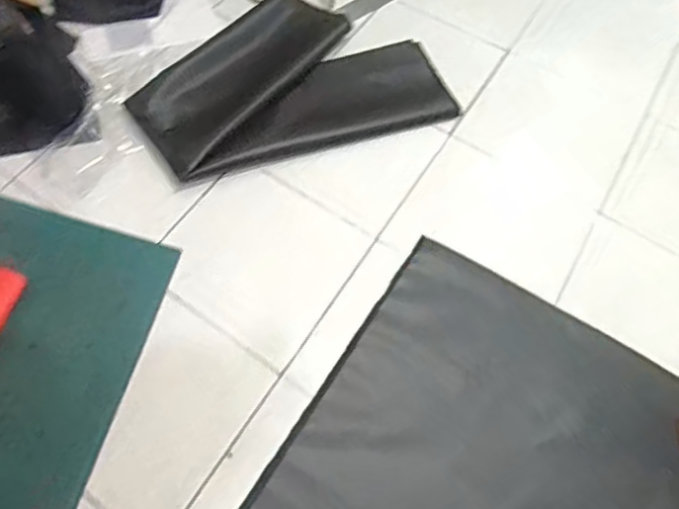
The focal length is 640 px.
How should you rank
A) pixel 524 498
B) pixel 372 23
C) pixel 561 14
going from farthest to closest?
1. pixel 561 14
2. pixel 372 23
3. pixel 524 498

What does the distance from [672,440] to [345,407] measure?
0.644 metres

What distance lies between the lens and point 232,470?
1.260 meters

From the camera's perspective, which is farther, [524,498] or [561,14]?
[561,14]

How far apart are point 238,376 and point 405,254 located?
487mm

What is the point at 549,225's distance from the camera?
168.9 cm

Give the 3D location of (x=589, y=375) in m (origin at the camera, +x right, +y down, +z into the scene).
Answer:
(0.514, 0.243, 1.504)

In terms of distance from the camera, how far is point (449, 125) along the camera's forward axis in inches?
69.04

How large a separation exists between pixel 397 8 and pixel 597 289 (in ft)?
3.319

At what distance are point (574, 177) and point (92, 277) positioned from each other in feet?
4.106

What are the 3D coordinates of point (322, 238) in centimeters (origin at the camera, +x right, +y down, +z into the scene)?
(-4.5, -4.1, 153.4)

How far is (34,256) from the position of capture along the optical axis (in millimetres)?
1359

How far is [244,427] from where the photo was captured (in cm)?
130.2

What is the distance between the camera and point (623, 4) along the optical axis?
2298mm

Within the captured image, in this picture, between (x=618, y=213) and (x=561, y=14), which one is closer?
(x=618, y=213)

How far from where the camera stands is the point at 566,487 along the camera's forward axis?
1.374 meters

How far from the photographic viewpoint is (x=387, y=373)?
1407mm

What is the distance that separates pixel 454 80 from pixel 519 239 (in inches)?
19.79

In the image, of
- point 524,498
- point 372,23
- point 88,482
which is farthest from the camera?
point 372,23

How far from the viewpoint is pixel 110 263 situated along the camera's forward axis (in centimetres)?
140.6

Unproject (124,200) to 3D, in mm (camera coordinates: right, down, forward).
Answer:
(-519, -128, 1478)

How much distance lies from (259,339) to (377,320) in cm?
26.2
